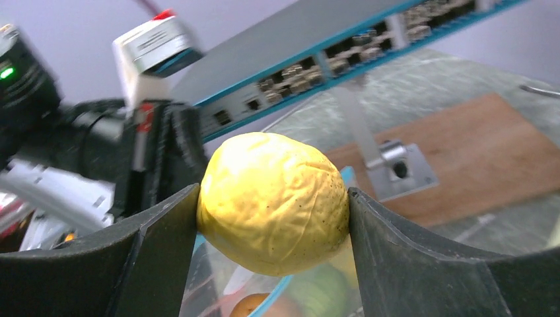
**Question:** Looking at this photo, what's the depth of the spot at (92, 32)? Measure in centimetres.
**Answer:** 57.6 cm

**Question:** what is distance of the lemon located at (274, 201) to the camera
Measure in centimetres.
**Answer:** 11.4 cm

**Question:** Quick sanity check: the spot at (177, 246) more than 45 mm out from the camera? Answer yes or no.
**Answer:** yes

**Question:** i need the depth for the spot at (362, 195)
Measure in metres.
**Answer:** 0.129 m

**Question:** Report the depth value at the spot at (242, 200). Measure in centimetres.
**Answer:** 11.7 cm

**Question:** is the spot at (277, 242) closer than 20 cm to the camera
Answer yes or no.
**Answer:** yes

